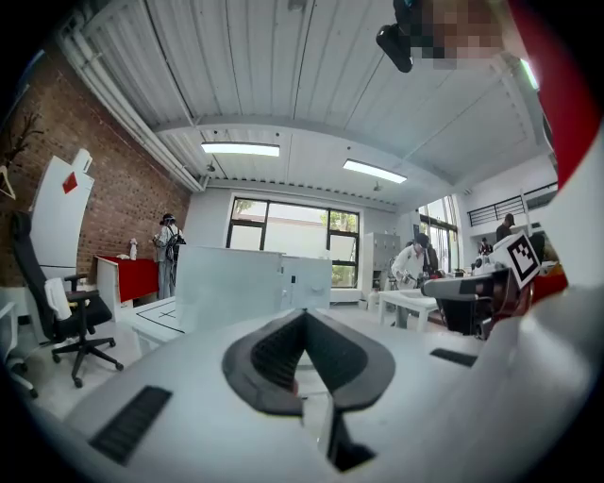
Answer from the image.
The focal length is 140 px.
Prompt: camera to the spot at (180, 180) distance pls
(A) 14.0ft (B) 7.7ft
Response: B

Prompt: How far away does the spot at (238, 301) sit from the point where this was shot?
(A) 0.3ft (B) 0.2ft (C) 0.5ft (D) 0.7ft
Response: D

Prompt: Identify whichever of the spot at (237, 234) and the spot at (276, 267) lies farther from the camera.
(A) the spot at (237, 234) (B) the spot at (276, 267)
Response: A

